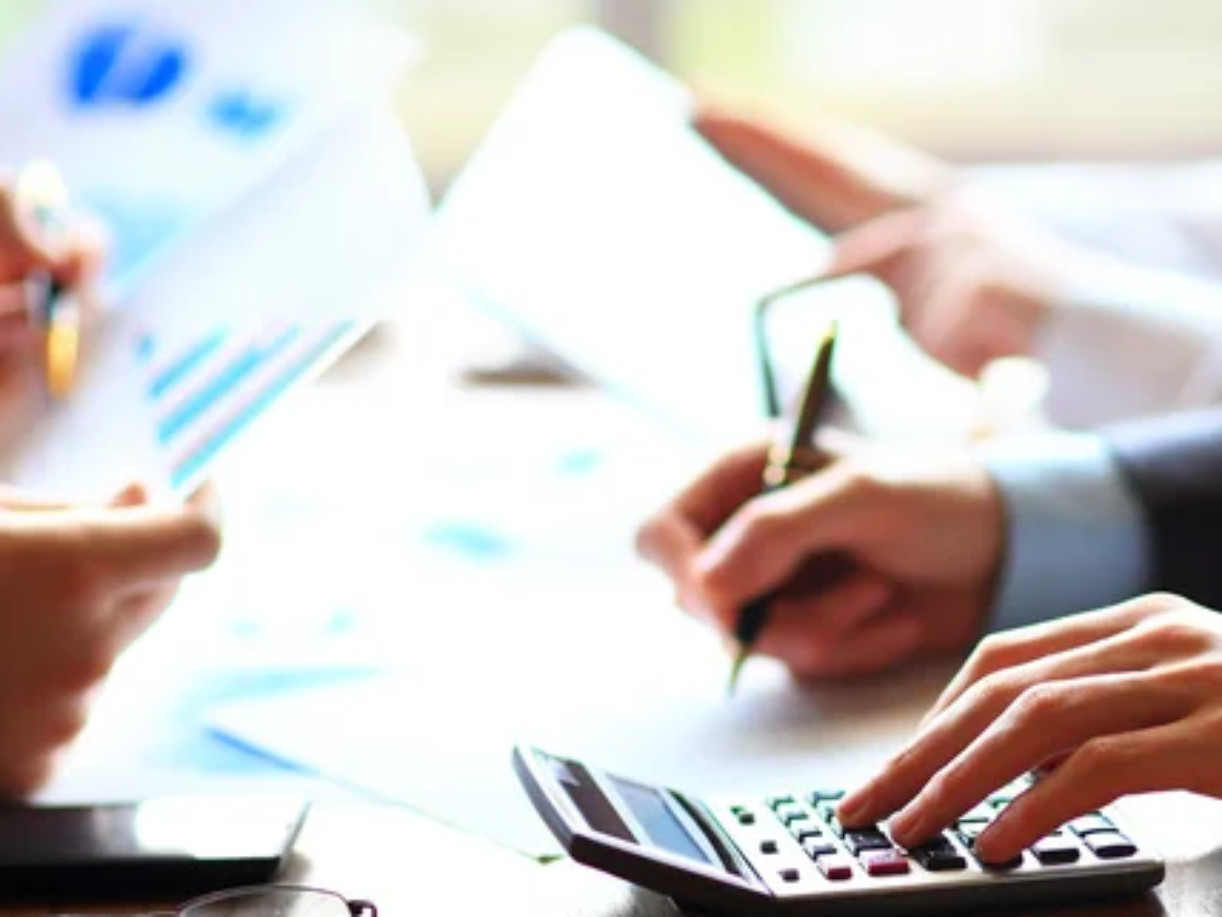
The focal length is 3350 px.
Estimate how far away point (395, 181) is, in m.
1.123
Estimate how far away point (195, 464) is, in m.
1.024
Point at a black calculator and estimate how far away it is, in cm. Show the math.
Location: (817, 849)
Edge pixels: (538, 809), (1154, 884)
Apparent span = √((1154 - 538)² + (884 - 809)²) = 621 px
True span ≈ 16.2 cm
Distance = focal length × true span / apparent span = 3350 × 16.2 / 621 = 87.4 cm
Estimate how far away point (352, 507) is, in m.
1.265
